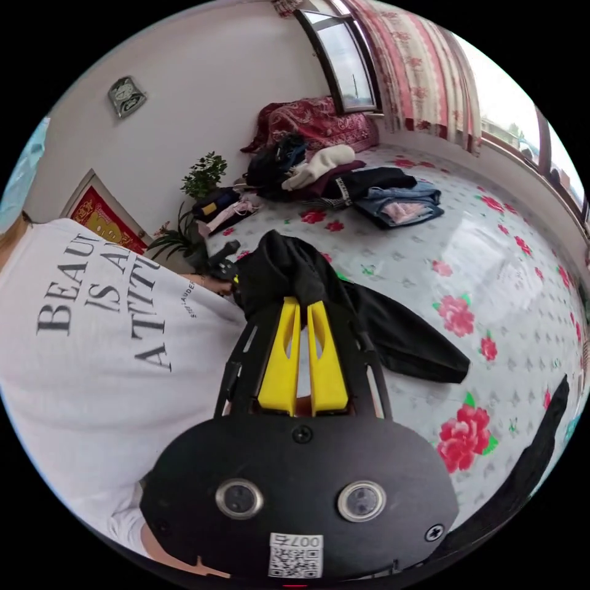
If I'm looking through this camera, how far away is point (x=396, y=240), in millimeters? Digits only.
611
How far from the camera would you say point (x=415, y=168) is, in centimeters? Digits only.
89.9
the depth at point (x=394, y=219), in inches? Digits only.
21.1
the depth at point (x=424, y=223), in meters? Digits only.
0.614
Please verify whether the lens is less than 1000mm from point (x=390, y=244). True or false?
true
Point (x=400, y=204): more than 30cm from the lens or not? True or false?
true
